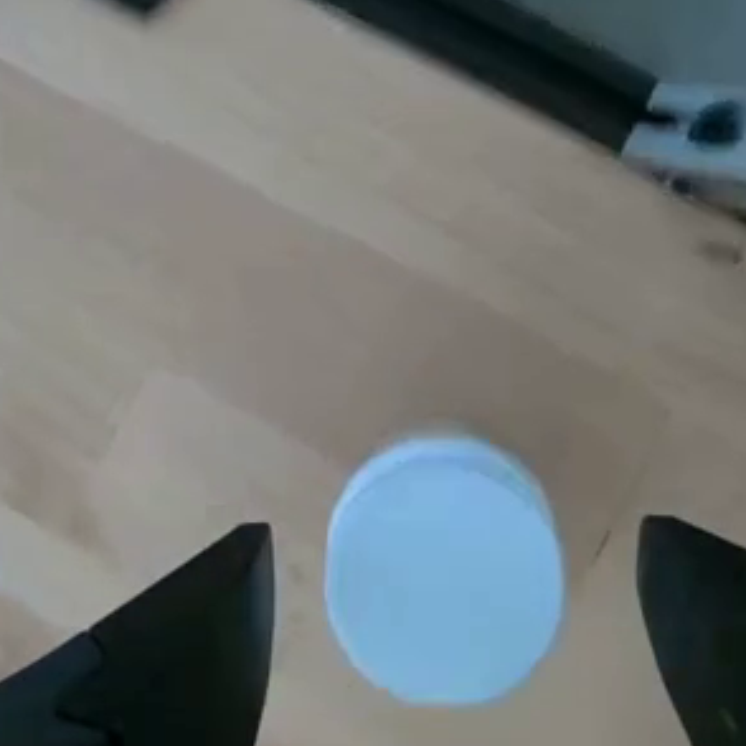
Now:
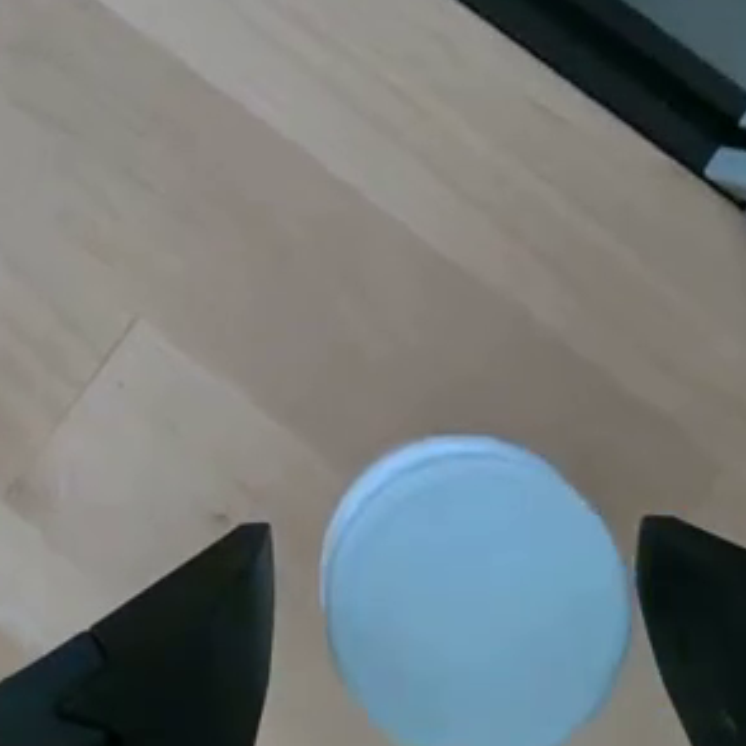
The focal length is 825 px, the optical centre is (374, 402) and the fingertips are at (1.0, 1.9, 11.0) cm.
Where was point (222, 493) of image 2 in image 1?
[239, 502]
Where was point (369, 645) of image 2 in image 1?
[358, 619]
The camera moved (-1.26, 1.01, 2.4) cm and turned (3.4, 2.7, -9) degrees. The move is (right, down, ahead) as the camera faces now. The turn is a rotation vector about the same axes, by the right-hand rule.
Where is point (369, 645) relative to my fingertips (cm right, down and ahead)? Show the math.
Match in image 1: (358, 619)
Lens distortion: small
With the camera's turn undone = (358, 619) rotated by (-3.4, -2.7, 9) degrees = (280, 664)
Parallax in x = 280 - 369 = -89 px
Pixels from centre = 280 - 374 = -94 px
Depth = (focal length * move right - pixels from centre * move ahead) / parallax = (825 * (-1.26) - (-94) * 2.4) / (-89) = (-1039.5 - (-225.6)) / (-89) = -813.9 / (-89) = 9.1 cm
Right of the camera = (x - centre x) * depth / focal length = (369 - 374) * 9.1 / 825 = -0.1 cm
Down from the camera = (y - centre y) * depth / focal length = (645 - 402) * 9.1 / 825 = 2.7 cm
From the fingertips = (right, down, depth) - fingertips = (-0.1, 2.7, 9.1) - (1.0, 1.9, 11.0) = (-1.1, 0.8, -1.9) cm
Between the fingers? yes
